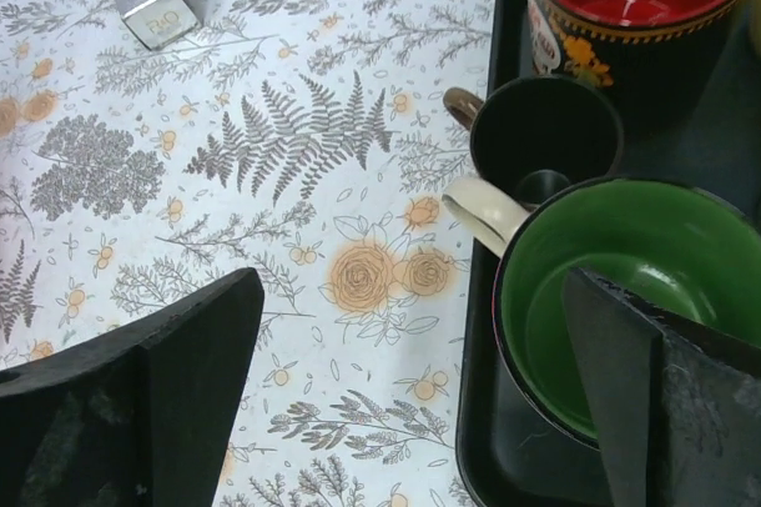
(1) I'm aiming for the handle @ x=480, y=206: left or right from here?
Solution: right
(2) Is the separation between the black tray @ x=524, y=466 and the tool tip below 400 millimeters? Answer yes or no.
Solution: yes
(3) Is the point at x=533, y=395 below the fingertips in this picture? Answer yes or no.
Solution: yes
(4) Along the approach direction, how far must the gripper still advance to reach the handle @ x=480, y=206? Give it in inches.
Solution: 2.8
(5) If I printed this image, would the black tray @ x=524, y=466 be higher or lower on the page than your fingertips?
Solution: lower
